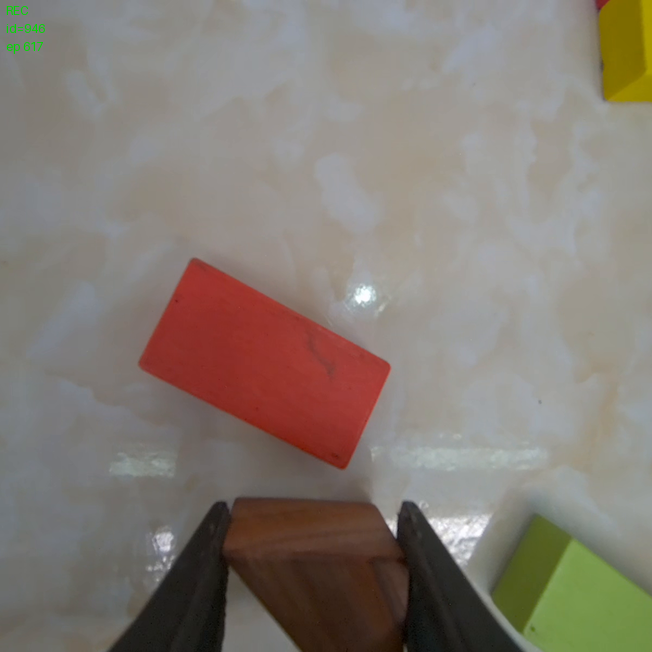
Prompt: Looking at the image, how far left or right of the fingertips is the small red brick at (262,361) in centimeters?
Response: Left 1.4 cm

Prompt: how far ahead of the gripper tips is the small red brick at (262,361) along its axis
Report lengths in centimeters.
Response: 1.7 cm

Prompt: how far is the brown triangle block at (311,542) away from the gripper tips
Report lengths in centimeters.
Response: 1.7 cm

